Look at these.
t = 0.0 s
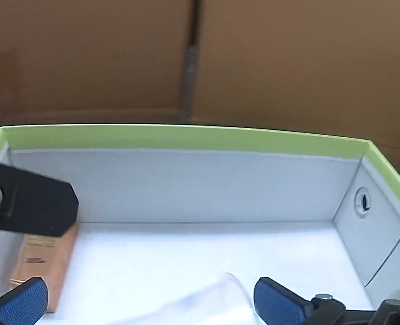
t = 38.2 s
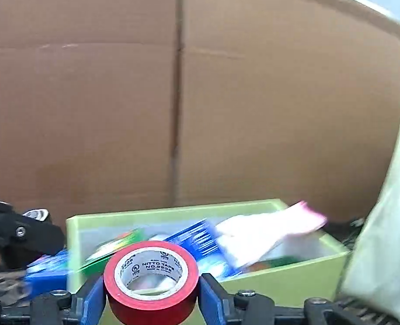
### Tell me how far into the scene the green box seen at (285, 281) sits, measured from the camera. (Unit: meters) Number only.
0.277

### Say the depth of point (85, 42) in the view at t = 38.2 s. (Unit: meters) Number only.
0.386

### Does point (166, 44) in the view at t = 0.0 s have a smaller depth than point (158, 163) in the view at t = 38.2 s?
yes

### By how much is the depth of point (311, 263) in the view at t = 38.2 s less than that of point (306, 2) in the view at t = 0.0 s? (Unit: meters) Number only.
0.052

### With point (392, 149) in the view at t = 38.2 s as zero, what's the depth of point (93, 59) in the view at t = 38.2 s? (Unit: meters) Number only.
-0.230

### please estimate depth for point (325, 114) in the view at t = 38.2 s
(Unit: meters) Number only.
0.535

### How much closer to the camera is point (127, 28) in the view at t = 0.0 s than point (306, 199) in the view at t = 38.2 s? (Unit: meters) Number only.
0.246

